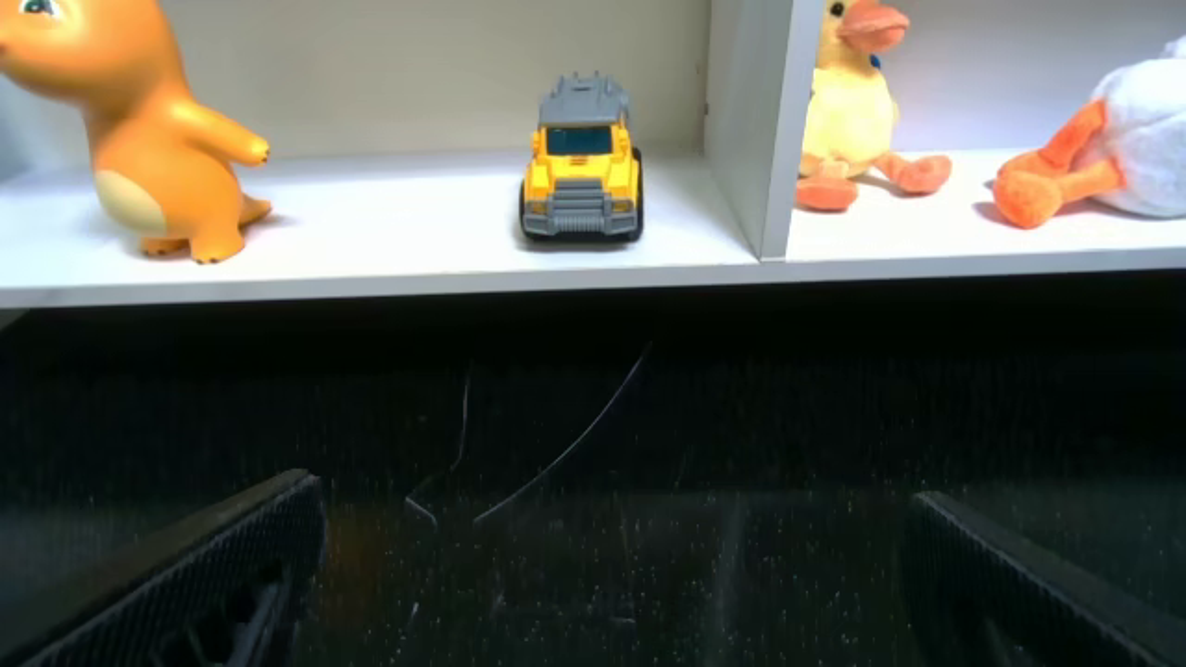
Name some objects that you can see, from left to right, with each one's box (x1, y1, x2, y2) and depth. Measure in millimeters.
orange dinosaur figurine: [0, 0, 271, 263]; 290 mm
yellow toy truck: [519, 74, 643, 241]; 281 mm
yellow plush duck: [797, 0, 951, 211]; 330 mm
white plush toy: [993, 37, 1186, 228]; 292 mm

